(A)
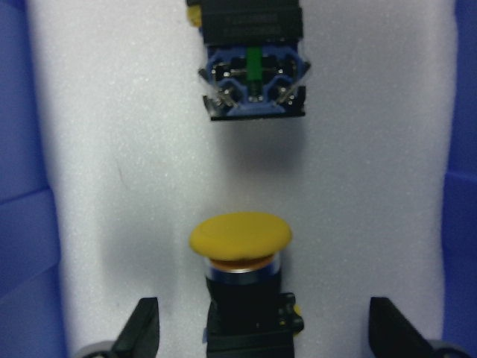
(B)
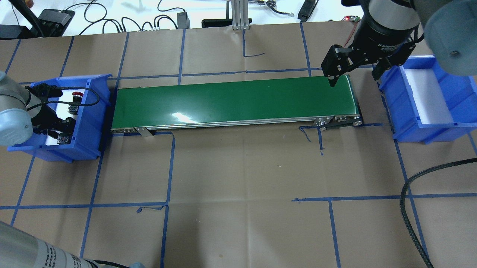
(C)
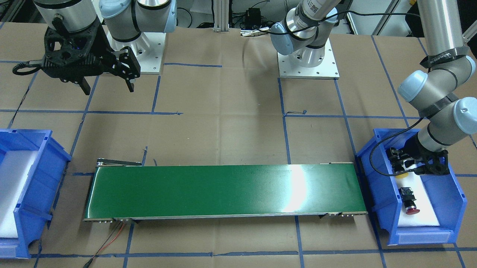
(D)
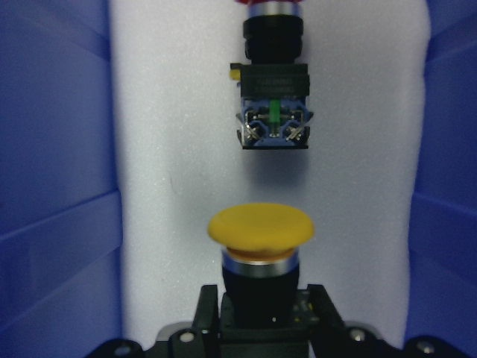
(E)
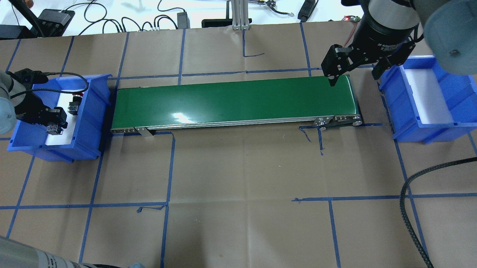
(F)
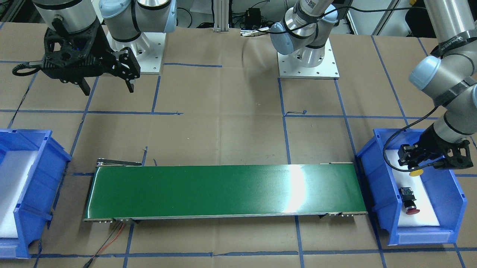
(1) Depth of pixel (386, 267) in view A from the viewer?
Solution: around 15.5 cm
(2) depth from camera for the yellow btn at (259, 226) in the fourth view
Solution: around 13.7 cm
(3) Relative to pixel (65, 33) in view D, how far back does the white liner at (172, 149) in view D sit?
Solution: around 5.0 cm
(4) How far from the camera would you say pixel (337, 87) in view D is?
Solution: around 19.1 cm
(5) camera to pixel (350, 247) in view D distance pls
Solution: around 20.1 cm
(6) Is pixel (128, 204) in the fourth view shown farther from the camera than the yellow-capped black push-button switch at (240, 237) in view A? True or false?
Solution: true
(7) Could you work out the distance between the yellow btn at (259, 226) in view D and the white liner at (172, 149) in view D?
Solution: around 8.4 cm
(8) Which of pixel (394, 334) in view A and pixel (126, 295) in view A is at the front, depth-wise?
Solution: pixel (394, 334) in view A
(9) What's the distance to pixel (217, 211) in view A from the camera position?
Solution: around 15.1 cm
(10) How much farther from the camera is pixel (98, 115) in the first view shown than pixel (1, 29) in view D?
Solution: 3.2 cm
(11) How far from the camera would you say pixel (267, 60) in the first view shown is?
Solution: around 11.2 cm
